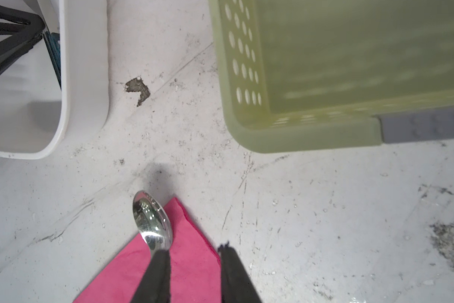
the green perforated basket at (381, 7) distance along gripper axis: 0.12 metres.
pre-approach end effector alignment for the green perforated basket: Right: 0.13 metres and up: 0.07 metres.
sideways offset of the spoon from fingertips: Left: 0.03 metres.
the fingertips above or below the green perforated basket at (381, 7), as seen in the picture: Below.
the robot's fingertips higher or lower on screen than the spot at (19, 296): Higher.
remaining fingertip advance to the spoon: 0.10 metres.
